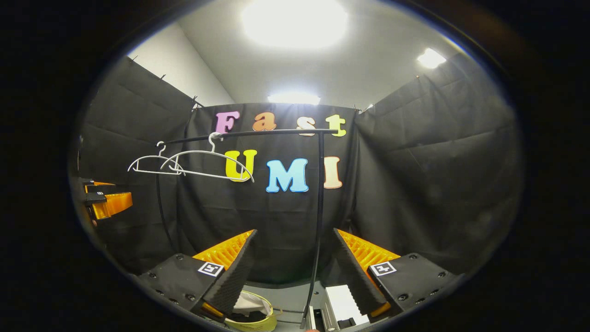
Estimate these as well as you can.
> Any idea how far the surface at (285, 156) is from the surface at (288, 124)?
1. 0.4 m
2. 0.2 m
1
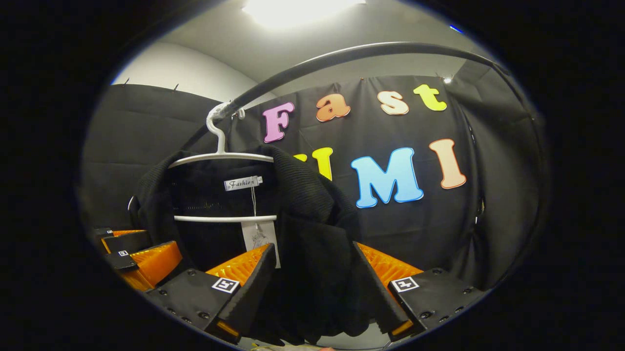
> Any idea how far the surface at (291, 223) is from the surface at (334, 154)?
1. 1.5 m
2. 3.1 m
3. 0.7 m
3
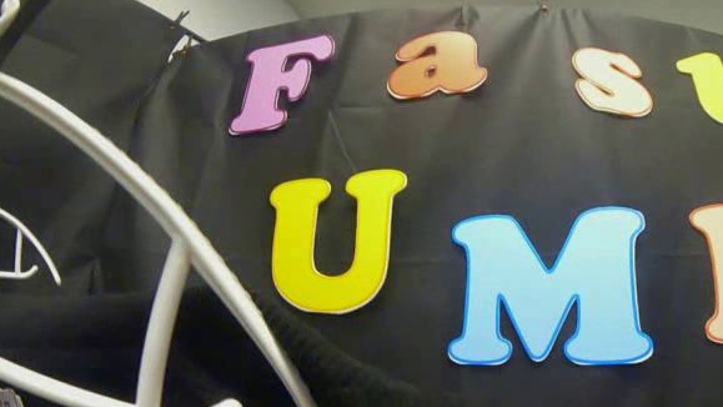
> Any idea how far the surface at (593, 94) is from the surface at (295, 122)?
1. 1.0 m
2. 0.4 m
3. 0.7 m
4. 1.6 m
3
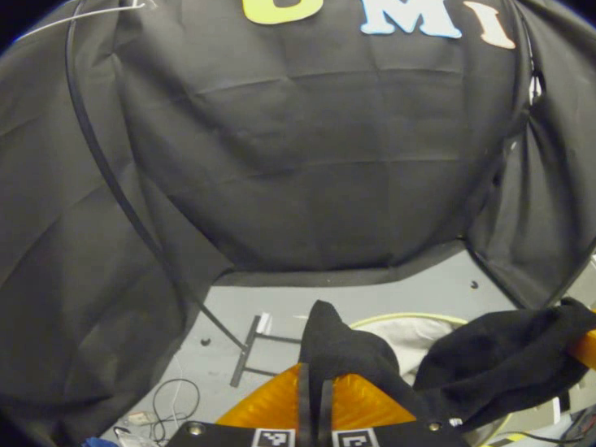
> Any idea how far the surface at (450, 288) is from the surface at (134, 401)?
1. 1.5 m
2. 0.7 m
1
